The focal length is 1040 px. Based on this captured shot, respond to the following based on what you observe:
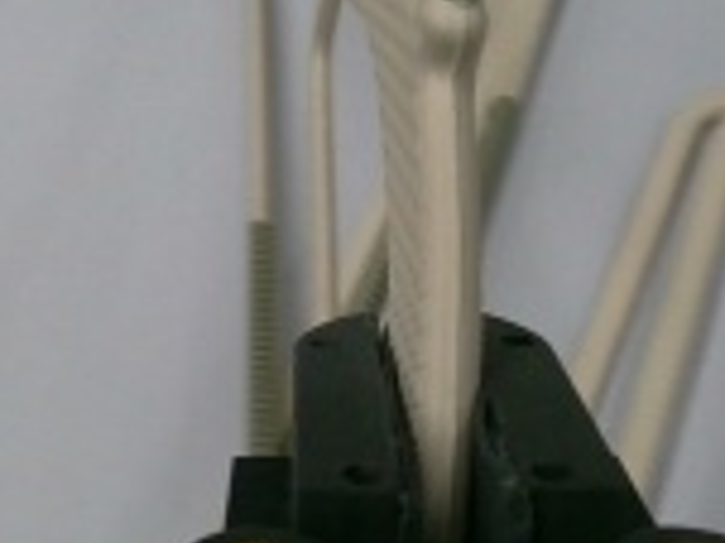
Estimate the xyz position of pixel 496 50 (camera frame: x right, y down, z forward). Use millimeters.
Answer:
(31, -50, 246)

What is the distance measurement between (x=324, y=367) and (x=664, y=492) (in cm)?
10.4

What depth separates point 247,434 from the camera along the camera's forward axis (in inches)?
8.56

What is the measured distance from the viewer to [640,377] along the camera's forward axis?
19.3 cm

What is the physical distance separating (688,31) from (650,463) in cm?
9.9

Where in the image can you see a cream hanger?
(415, 247)

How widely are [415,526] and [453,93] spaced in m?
0.04

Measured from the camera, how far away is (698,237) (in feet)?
0.67

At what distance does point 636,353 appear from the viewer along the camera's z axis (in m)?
0.20

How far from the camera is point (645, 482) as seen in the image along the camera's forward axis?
0.596ft

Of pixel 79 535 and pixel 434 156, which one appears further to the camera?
pixel 79 535

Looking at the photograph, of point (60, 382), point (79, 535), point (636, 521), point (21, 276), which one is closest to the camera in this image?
point (636, 521)

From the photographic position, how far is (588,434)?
0.09 m

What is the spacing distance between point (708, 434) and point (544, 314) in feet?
0.13

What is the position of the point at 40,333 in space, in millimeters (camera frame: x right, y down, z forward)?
(-81, 16, 256)

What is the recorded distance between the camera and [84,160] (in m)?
0.28

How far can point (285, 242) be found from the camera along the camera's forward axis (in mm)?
242
